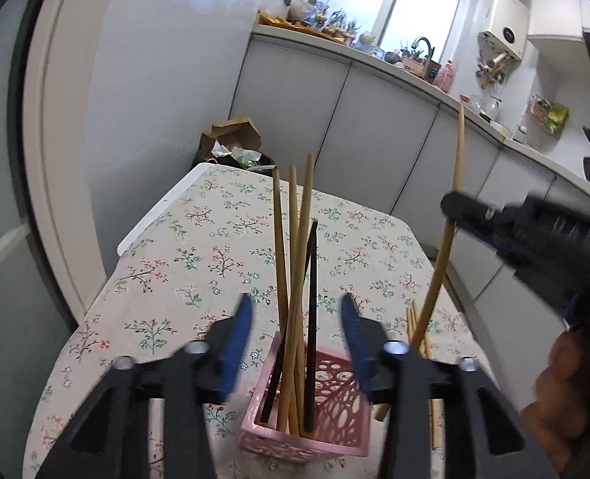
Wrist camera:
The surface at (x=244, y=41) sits 70.5 cm from the camera.
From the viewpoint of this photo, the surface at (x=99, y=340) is 18.6 cm away.
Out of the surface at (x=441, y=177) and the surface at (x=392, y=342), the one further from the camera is the surface at (x=441, y=177).
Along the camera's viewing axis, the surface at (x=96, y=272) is 23.6 cm out.
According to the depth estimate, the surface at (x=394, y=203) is 109.1 cm from the camera.
